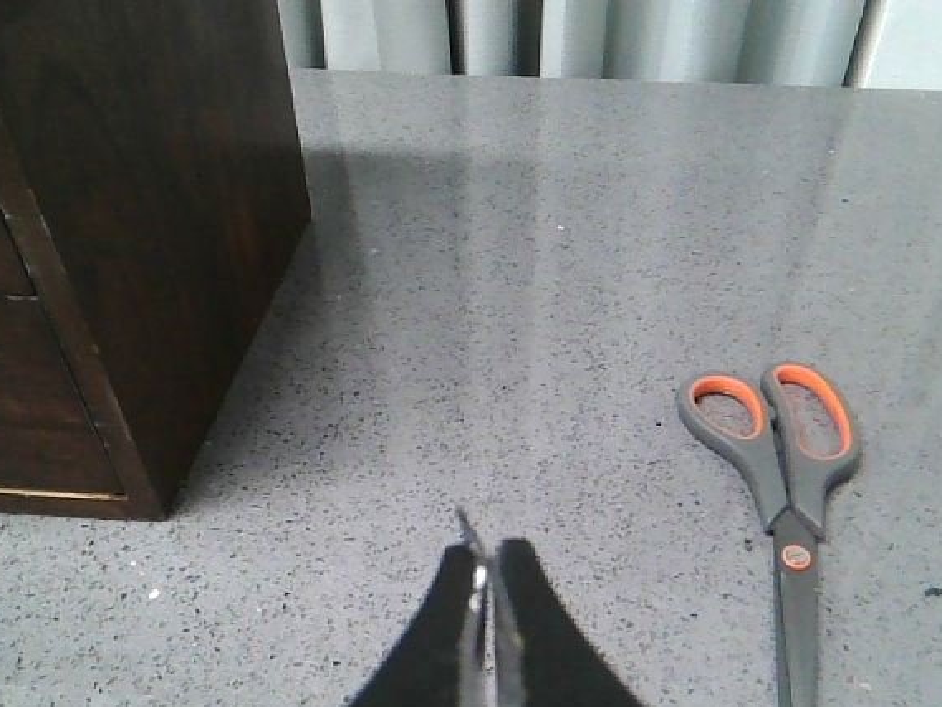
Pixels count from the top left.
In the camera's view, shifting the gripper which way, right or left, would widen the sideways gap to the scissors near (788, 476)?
left

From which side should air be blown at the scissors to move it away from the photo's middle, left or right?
left

